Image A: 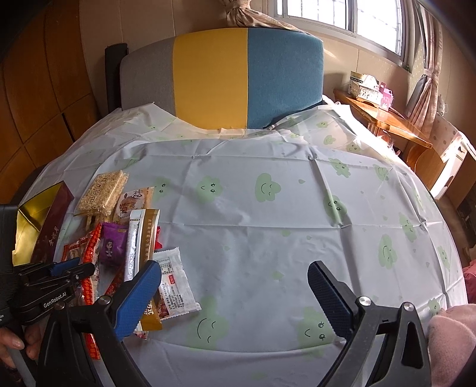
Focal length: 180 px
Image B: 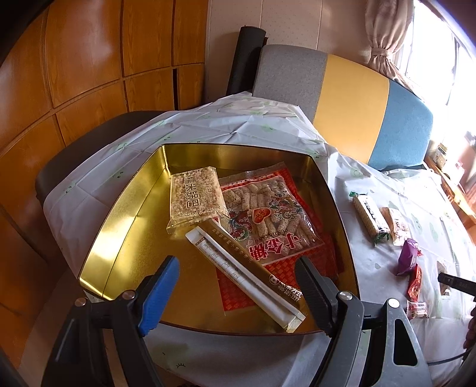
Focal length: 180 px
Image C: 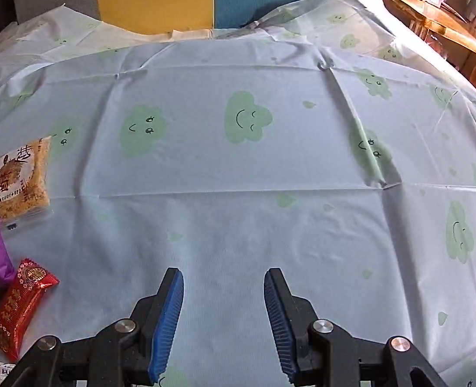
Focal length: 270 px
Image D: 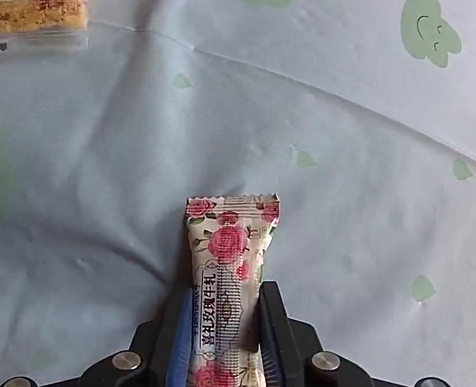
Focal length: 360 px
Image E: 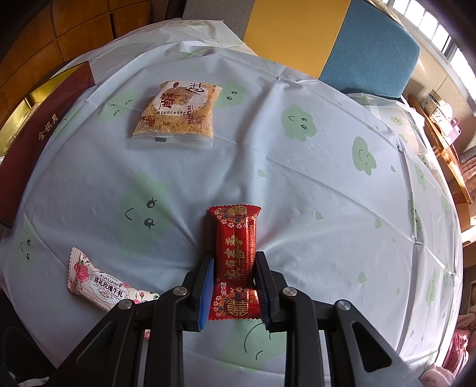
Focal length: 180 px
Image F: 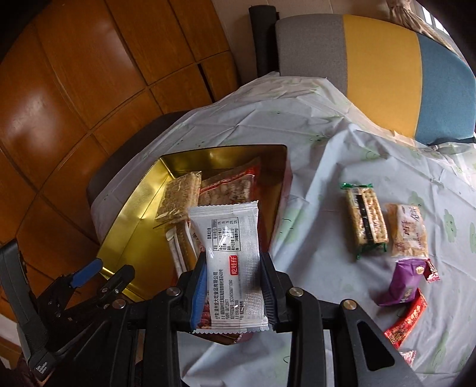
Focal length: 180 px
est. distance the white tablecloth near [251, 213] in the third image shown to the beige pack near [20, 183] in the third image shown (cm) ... 20.4
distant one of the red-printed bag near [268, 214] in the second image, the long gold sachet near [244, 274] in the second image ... red-printed bag
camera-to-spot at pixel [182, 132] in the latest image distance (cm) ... 53.5
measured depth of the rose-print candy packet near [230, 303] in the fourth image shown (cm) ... 11.0
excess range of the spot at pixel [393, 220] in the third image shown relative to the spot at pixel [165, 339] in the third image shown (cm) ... 12.0
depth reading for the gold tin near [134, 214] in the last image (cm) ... 32.7
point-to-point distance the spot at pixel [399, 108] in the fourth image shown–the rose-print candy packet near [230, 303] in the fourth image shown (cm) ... 12.1
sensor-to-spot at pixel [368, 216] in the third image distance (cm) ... 19.9
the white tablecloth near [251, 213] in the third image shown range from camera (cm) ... 19.7
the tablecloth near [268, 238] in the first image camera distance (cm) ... 24.6
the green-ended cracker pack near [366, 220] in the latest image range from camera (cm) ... 18.7
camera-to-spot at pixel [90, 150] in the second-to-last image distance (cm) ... 13.7
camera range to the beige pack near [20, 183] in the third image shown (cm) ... 17.8
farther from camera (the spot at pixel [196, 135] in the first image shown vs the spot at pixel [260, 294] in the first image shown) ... spot at pixel [196, 135] in the first image shown
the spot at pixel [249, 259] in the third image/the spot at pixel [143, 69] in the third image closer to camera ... spot at pixel [249, 259] in the third image
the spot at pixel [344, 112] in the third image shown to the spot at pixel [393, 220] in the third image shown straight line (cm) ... 12.4
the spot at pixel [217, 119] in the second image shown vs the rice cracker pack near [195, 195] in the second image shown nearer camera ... rice cracker pack near [195, 195] in the second image shown
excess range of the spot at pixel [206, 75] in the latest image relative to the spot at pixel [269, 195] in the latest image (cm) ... 69.9
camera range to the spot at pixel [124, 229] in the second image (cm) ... 21.8
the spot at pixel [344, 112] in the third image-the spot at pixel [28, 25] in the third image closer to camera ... spot at pixel [344, 112] in the third image
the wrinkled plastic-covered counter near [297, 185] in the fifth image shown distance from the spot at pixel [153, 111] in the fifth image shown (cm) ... 14.9
